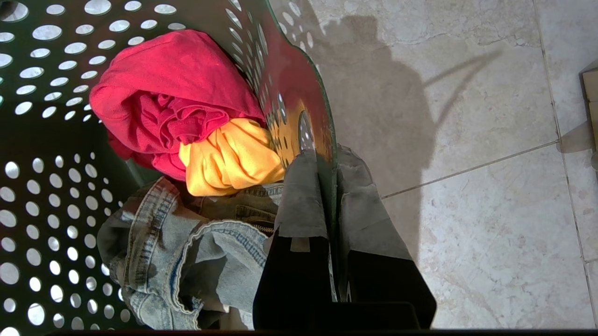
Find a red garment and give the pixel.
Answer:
[158,93]

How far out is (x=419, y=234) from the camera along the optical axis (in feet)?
1.541

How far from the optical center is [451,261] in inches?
18.68

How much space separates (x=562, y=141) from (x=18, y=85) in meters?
0.639

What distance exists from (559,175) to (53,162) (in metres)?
0.638

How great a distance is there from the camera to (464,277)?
18.82 inches

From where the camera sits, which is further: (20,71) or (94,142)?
(94,142)

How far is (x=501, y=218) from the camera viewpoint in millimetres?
459

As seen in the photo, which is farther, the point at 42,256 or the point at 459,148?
the point at 459,148

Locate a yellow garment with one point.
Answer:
(228, 160)

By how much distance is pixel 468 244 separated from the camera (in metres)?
0.469

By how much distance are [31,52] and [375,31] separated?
385mm

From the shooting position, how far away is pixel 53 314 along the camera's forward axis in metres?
0.220

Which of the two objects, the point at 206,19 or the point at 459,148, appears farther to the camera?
the point at 459,148

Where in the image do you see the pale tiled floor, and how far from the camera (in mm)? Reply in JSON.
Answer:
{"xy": [467, 186], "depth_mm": 454}

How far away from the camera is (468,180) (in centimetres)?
45.2

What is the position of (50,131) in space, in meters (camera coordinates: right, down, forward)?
(-0.224, -0.032, 0.268)

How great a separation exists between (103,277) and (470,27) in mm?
533

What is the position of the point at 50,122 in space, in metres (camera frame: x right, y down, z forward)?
(-0.225, -0.041, 0.271)

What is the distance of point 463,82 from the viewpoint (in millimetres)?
431
